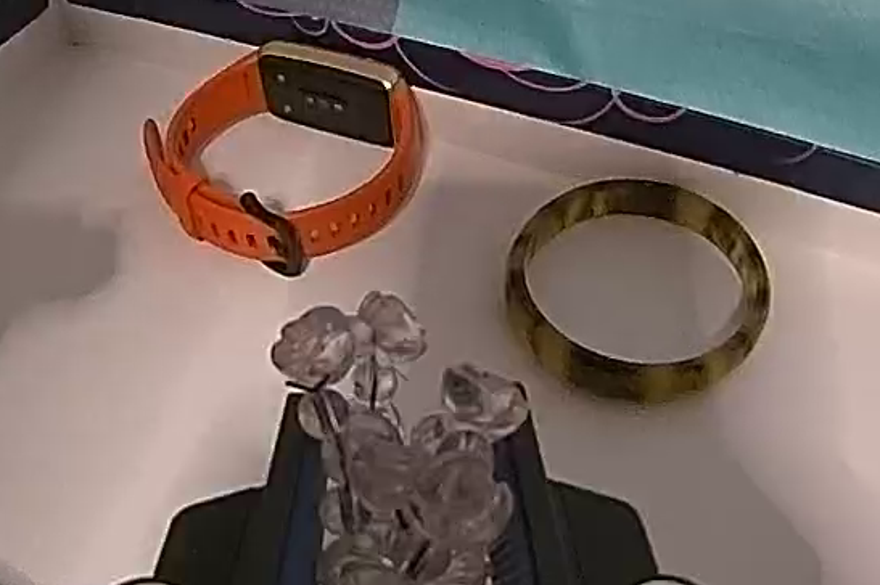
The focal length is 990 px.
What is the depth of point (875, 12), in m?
0.25
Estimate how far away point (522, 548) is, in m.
0.09
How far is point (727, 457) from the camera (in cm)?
19.3
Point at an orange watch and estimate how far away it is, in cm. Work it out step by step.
Location: (314, 89)
Opposite edges: (176, 218), (411, 88)
Size in the image = sqrt((411 - 176)**2 + (218 - 88)**2) = 269 px
True size ~ 6.8 cm
Depth = focal length * true size / size in the image = 990 * 6.8 / 269 = 25.0 cm
